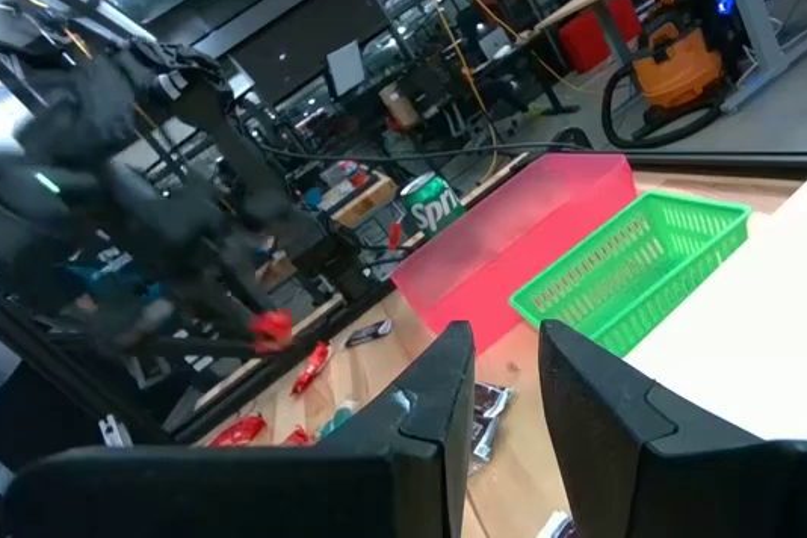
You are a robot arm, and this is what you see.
Question: Which of the two, the green basket or the green can, is further from the camera?
Answer: the green can

Question: How wide does the hand have to open to take the green can?
Answer: 6.3 centimetres

Question: how far between the green can at (434, 207) and the green basket at (612, 287)
Answer: 29.5 centimetres

